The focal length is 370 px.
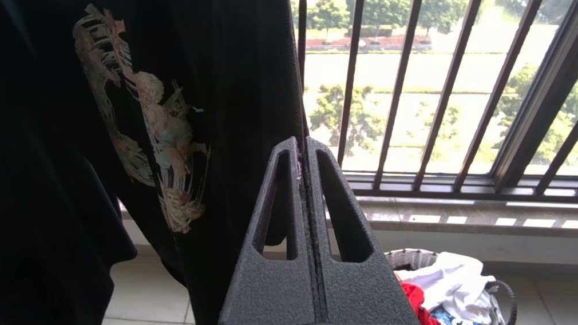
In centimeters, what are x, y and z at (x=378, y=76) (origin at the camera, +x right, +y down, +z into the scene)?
(22.7, -22.1, 97.4)

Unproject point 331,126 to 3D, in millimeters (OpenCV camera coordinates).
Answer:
(118, -106, 1090)

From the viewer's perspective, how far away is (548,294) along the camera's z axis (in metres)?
1.274

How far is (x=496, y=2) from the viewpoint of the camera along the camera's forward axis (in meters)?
0.847

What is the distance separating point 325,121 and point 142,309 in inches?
34.19

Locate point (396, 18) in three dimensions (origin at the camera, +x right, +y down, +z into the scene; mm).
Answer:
(243, -332, 868)

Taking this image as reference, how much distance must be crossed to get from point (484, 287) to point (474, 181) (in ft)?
1.403

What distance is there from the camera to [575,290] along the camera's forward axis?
1285 millimetres

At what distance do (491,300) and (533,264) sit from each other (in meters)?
0.524

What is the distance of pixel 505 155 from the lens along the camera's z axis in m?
1.166

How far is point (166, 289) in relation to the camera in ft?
4.171

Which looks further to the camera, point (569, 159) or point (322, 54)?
point (569, 159)

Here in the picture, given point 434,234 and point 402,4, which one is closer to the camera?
point 402,4

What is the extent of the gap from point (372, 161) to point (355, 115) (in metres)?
0.192

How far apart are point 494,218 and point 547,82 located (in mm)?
424

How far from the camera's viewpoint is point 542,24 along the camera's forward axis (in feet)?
2.927

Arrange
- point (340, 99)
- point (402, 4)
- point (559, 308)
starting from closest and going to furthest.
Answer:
point (402, 4) → point (340, 99) → point (559, 308)

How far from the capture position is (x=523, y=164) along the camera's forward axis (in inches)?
45.41

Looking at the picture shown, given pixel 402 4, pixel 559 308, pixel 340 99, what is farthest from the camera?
pixel 559 308

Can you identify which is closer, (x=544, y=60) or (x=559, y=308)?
(x=544, y=60)

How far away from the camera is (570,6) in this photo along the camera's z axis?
874mm

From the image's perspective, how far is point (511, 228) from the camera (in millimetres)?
1161

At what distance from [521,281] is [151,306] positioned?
126.2 centimetres
